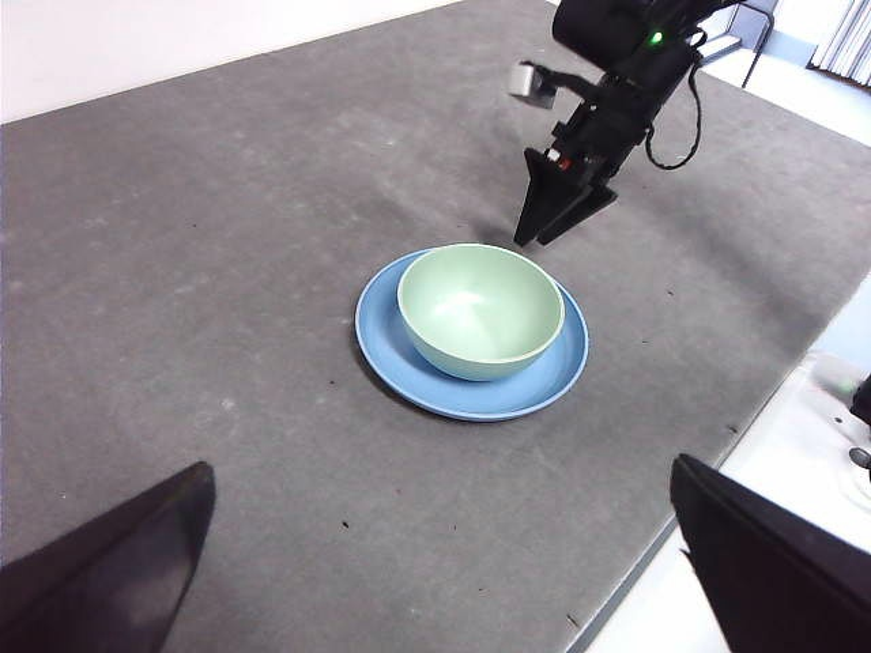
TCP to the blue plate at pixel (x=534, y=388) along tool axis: 0.35 meters.
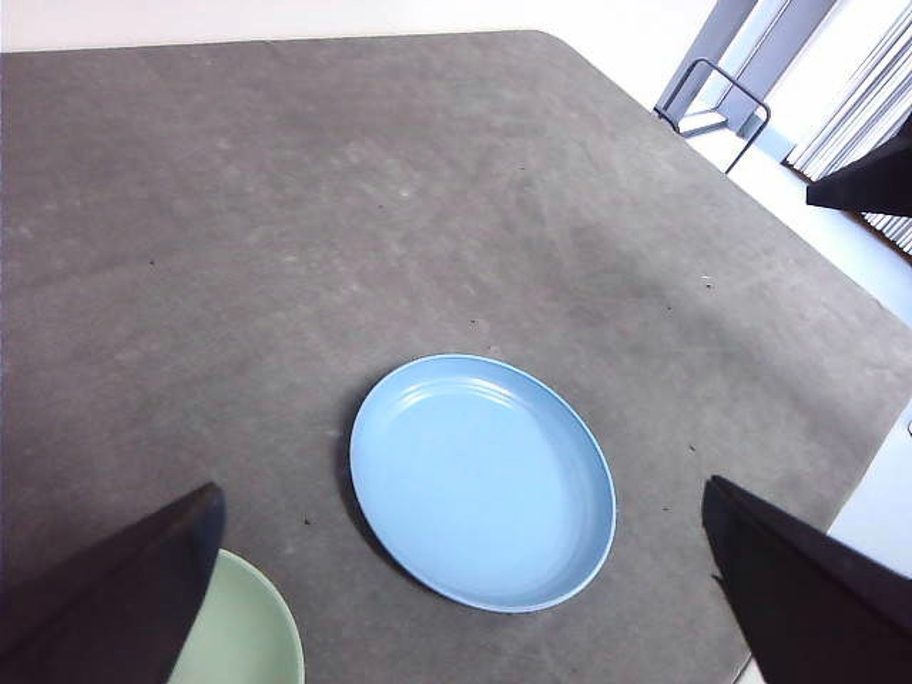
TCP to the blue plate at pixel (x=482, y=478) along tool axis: 0.30 meters.
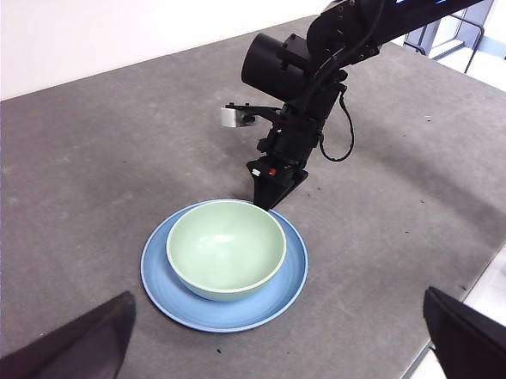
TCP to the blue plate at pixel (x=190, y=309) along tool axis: 0.27 meters.
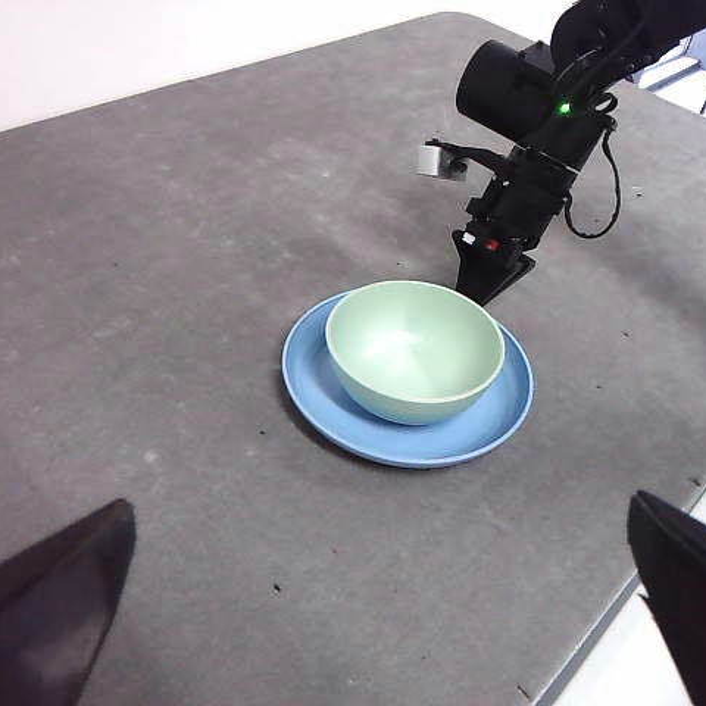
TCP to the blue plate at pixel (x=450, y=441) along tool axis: 0.34 meters.
